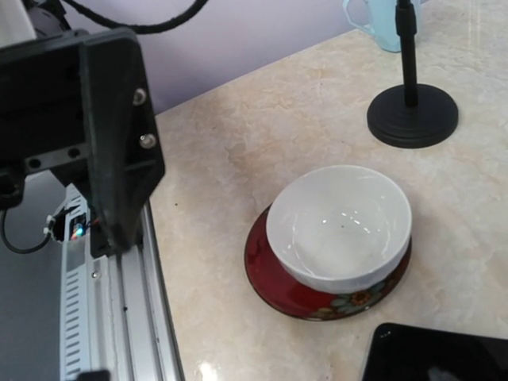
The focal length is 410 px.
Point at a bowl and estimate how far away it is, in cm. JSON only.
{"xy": [339, 221], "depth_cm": 37.1}
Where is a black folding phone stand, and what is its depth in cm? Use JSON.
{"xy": [411, 115], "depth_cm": 45.8}
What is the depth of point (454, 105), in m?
0.452
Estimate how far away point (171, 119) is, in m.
0.646
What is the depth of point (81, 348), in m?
0.392
